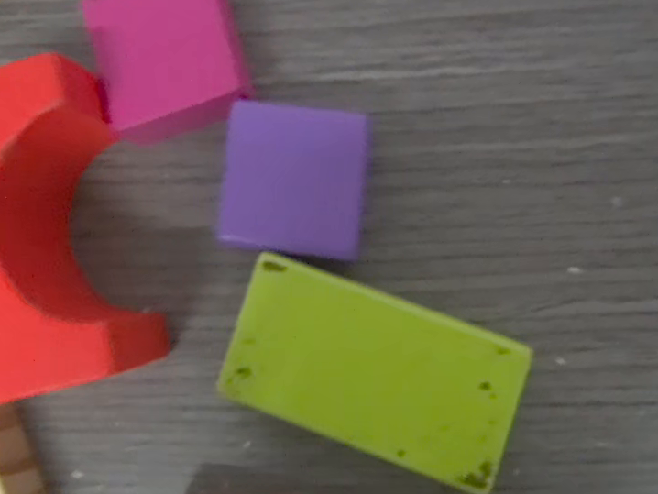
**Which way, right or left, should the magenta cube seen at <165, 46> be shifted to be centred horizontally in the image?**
Right.

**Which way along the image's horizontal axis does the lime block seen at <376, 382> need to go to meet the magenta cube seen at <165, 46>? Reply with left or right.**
Left.

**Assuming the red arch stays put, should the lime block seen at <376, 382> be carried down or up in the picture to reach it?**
Up.

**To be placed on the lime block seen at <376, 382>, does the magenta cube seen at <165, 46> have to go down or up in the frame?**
Down.

